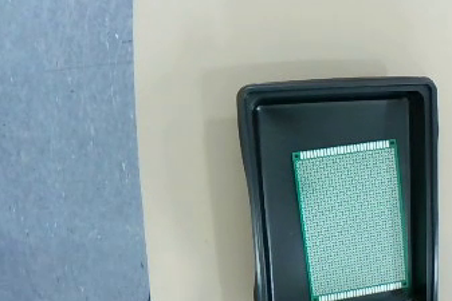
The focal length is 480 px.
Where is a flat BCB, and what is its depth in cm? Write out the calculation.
Location: (350, 221)
Opposite edges: (343, 146), (362, 295)
Size in pixels = sqrt((362 - 343)^2 + (295 - 146)^2) = 150 px
True size: about 11.7 cm
Depth = focal length * true size / size in pixels = 480 * 11.7 / 150 = 37.4 cm
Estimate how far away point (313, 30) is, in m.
0.337
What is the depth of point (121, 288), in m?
1.245
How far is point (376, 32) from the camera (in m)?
0.342
